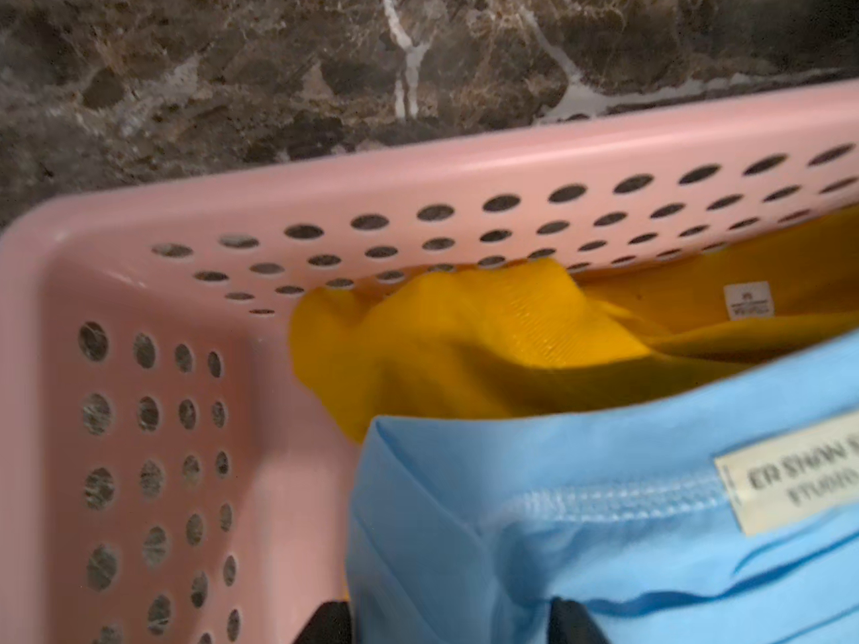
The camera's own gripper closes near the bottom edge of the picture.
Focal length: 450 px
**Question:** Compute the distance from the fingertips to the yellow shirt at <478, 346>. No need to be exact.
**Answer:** About 6 cm

